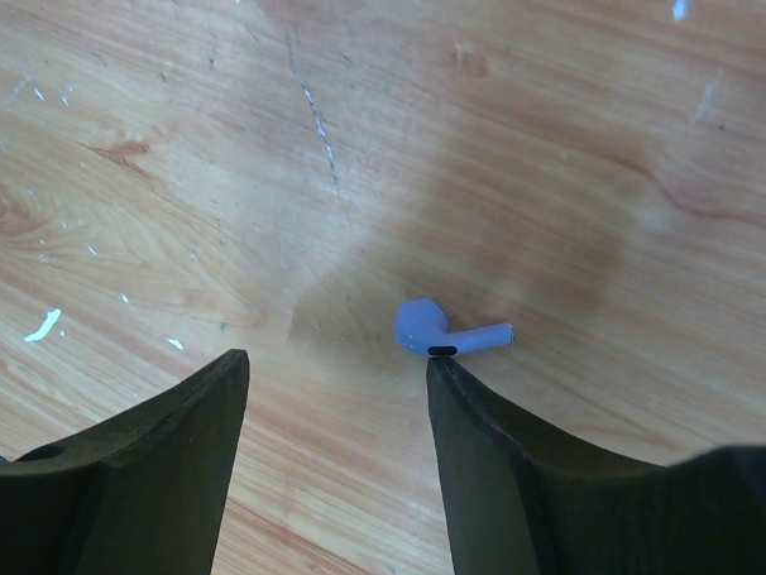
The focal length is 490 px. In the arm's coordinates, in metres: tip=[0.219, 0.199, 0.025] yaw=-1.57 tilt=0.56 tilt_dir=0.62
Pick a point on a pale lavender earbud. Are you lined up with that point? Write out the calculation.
Pale lavender earbud: at (421, 322)
Where the gripper would land: (352, 343)
Gap right in the picture ≈ 0.023 m
Gap up in the picture ≈ 0.013 m
Picture right, in the arm's axes = (cos(yaw), sin(yaw)) = (cos(-1.57), sin(-1.57)) = (0.001, -1.000)
Picture up, in the arm's axes = (-sin(yaw), cos(yaw)) = (1.000, 0.001)
Move = gap right × picture right + gap up × picture up = 0.023 × (0.001, -1.000) + 0.013 × (1.000, 0.001) = (0.013, -0.023) m
New position = tip + move = (0.219, 0.199) + (0.013, -0.023) = (0.232, 0.176) m
Distance to move = √(0.013² + (-0.023)²) = 0.026 m
Lined up (within 0.02 m)? 0.026 ≥ 0.02, so no
